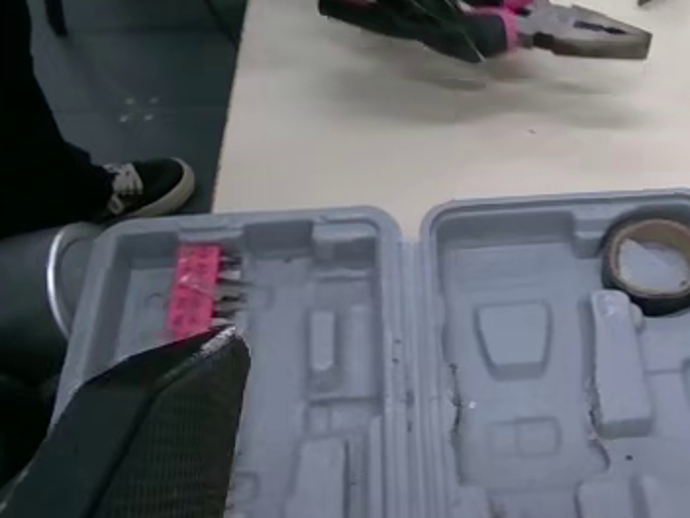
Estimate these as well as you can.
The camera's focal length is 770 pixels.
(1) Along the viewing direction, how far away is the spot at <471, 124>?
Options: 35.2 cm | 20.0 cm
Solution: 35.2 cm
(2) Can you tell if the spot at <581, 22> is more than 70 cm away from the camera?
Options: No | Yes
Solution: No
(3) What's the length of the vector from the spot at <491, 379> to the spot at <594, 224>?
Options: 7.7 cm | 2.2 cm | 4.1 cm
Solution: 7.7 cm
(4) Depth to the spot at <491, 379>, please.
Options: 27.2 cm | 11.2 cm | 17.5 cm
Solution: 27.2 cm
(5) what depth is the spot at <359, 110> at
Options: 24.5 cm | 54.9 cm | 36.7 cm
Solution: 36.7 cm
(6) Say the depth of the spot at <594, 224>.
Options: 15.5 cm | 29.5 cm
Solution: 29.5 cm
